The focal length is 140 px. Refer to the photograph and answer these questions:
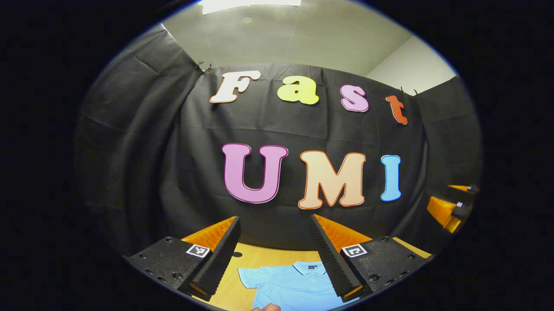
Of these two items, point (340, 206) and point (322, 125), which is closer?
point (340, 206)

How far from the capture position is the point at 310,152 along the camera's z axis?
1.933ft

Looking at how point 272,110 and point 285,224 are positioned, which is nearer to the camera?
point 285,224

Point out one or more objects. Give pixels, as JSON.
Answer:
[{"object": "person", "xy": [266, 307]}, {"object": "light blue polo shirt", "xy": [290, 285]}, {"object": "pale ceiling", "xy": [281, 34]}]

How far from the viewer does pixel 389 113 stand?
2.016 feet

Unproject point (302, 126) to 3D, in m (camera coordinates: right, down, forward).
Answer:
(0.122, -0.163, 0.622)

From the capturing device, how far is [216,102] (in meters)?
0.678

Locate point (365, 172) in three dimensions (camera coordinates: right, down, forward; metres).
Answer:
(0.420, 0.081, 0.545)

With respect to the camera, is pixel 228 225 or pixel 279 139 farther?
pixel 279 139

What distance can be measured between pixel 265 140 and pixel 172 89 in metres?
0.693

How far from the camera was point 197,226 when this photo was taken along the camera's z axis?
0.572 meters

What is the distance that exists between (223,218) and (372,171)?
77.2 centimetres

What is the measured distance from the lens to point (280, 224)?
0.566m

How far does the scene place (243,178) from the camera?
59.1cm

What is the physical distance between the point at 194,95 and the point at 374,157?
1122 millimetres

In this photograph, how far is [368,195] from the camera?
51.8 cm

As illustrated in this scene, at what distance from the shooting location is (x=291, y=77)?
0.702 meters

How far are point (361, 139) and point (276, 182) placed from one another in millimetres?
483
